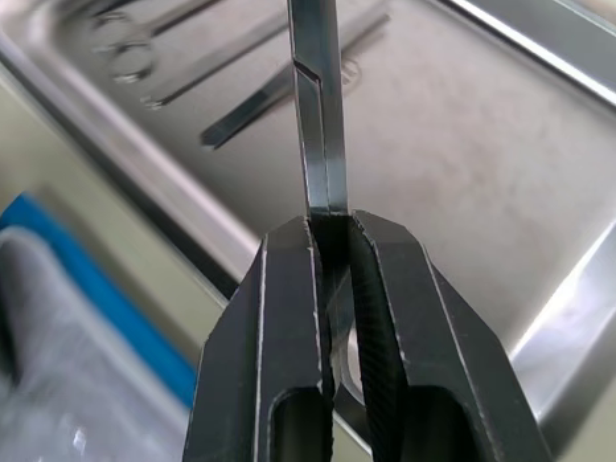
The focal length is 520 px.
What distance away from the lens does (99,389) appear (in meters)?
0.185

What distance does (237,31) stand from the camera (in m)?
0.259

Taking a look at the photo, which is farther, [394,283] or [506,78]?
[506,78]

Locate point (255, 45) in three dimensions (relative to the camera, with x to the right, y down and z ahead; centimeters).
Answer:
(-2.6, -9.4, 25.6)

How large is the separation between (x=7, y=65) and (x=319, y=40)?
21.9cm

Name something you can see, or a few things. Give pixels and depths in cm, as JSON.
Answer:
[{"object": "slim instrument", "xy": [307, 41], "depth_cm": 8.8}]

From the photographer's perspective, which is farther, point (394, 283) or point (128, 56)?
point (128, 56)

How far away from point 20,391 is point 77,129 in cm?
11.4

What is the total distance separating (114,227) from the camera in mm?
210

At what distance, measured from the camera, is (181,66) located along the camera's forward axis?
24.7cm

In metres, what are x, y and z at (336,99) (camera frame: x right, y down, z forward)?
(0.005, -0.023, 0.091)

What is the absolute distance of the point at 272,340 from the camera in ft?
0.206

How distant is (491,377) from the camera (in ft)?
0.205

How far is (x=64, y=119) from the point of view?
0.231 metres

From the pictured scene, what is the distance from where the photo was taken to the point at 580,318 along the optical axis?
0.204 m

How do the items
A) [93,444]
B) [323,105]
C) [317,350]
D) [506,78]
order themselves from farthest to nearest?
[506,78], [93,444], [323,105], [317,350]

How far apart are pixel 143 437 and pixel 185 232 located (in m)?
0.077
